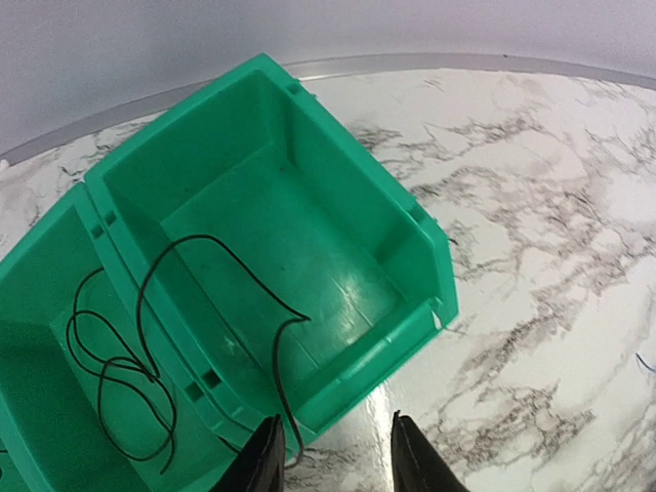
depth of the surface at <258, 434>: 3.2 in
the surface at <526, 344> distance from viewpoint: 8.5 in
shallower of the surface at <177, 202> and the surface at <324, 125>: The surface at <324, 125>
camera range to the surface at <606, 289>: 9.0 in
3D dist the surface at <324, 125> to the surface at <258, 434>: 5.3 in
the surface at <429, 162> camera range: 9.6 in
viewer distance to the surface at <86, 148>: 9.3 in
